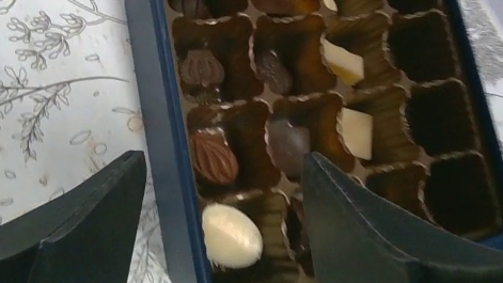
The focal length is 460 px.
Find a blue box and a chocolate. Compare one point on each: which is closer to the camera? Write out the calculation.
Blue box: pixel (434, 168), depth ≈ 26.9 cm
Chocolate: pixel (214, 161), depth ≈ 23.6 cm
Compare the depths: 23.6 < 26.9
Answer: chocolate
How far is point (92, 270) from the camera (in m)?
0.094
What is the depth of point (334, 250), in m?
0.106
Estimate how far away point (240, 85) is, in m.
0.247
